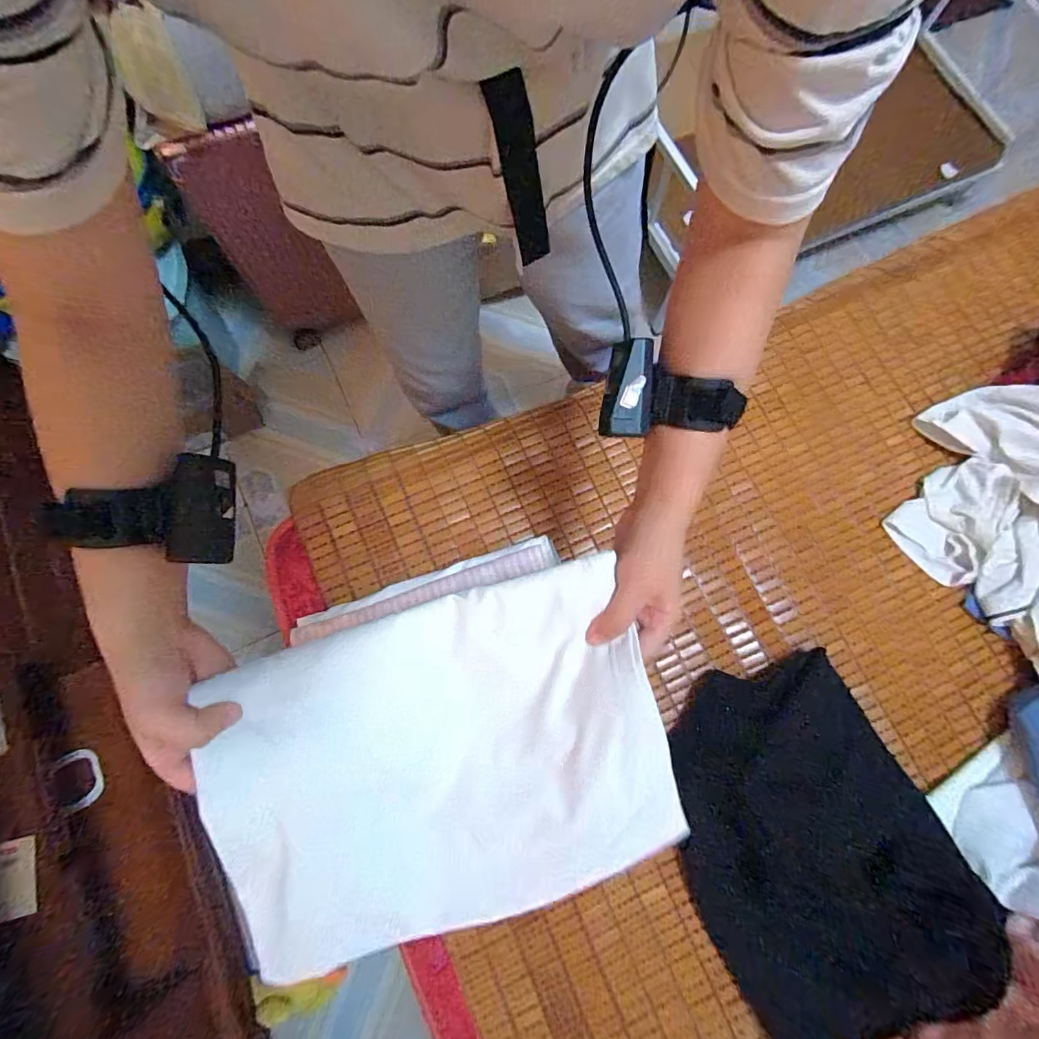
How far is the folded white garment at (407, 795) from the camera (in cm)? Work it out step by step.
Endpoints: (208, 836), (657, 700)
Real span ≈ 31.3 cm
Span in the image = √((657 - 208)² + (836 - 700)²) = 469 px
Focal length ≈ 490 px
Distance from the camera = focal length × real span / span in the image = 490 × 31.3 / 469 = 32.7 cm
